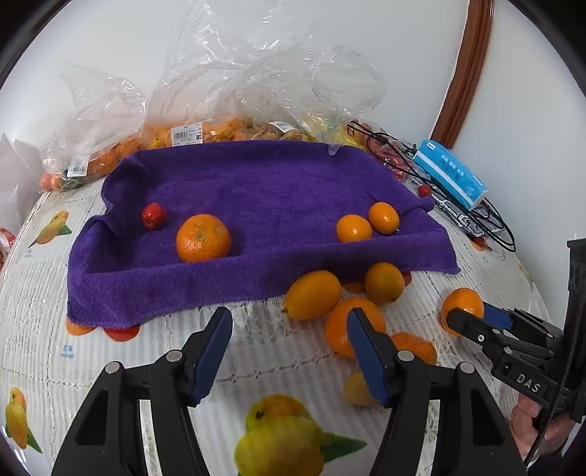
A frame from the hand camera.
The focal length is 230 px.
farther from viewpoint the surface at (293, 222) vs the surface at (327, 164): The surface at (327, 164)
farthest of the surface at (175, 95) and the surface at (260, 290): The surface at (175, 95)
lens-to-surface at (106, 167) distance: 0.238 meters
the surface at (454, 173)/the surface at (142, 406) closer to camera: The surface at (142, 406)
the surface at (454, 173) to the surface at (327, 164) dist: 0.249 meters
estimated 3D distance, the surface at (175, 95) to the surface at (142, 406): 0.332 meters
